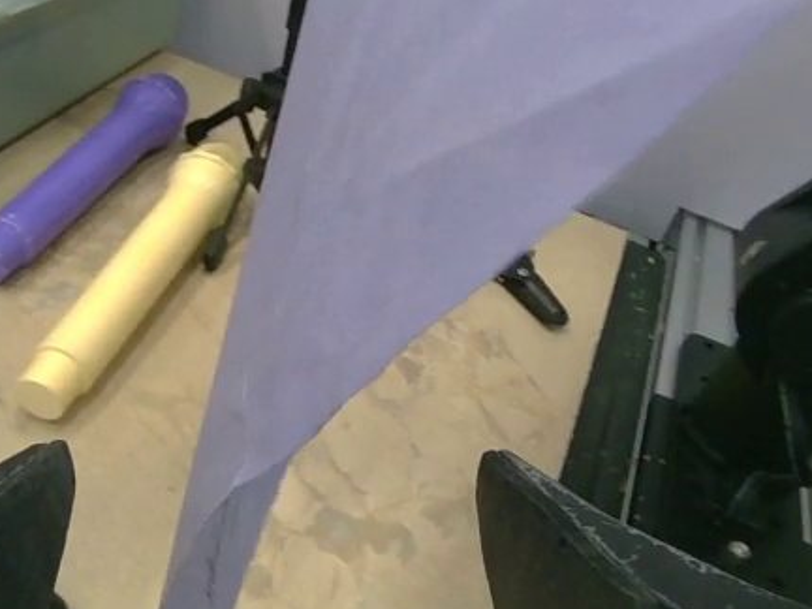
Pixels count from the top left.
The forward offset of the cream microphone at [136, 282] from the gripper's fingertips along the gripper's axis is 22.1 cm.
Relative to my fingers, the cream microphone at [136, 282] is on my left.
The remaining forward travel before the fingers are even with the purple microphone at [79, 179] is 31.4 cm.
The side of the gripper that the purple microphone at [79, 179] is on is the left.
